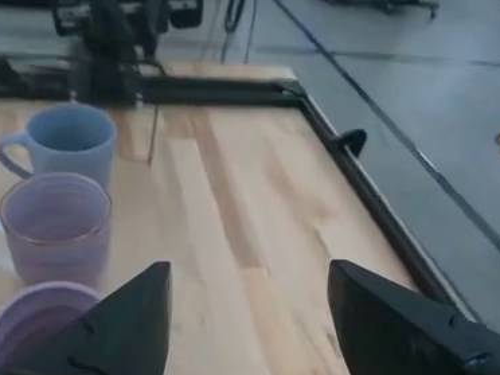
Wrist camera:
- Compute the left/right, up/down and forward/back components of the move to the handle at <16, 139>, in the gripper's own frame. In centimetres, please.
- Move the gripper 20.0 centimetres left, 3.8 centimetres down and 32.8 centimetres forward.
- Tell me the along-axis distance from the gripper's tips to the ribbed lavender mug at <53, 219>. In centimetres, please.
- The ribbed lavender mug at <53, 219>: 24.9 centimetres.
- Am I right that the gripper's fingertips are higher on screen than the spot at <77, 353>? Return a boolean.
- True.
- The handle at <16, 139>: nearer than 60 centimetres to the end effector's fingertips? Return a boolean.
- True
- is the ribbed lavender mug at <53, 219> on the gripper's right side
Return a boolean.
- False
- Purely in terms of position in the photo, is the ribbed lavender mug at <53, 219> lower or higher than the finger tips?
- In the photo, the ribbed lavender mug at <53, 219> appears higher than the finger tips.
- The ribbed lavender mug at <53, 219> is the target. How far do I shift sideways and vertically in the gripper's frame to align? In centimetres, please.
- Move 14.4 centimetres left and 9.1 centimetres down.
